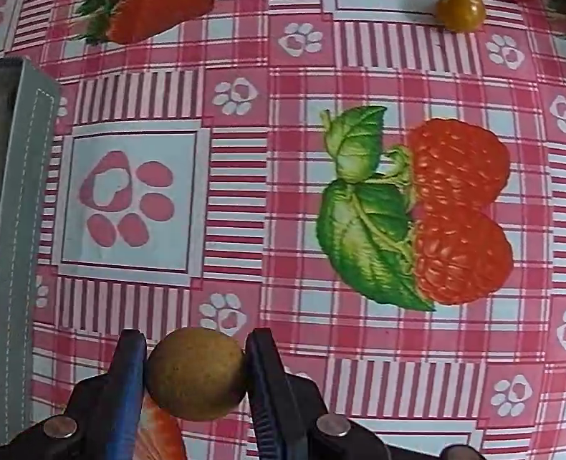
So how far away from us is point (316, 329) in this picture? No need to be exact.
Approximately 17 cm.
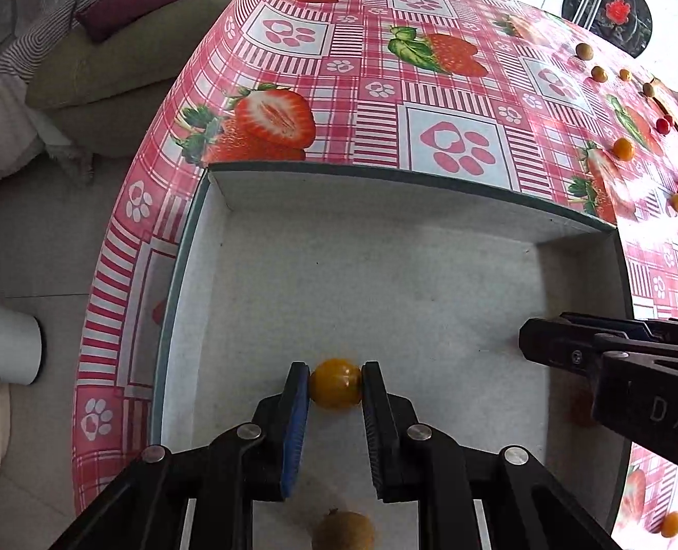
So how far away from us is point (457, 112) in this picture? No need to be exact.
Approximately 19 cm.
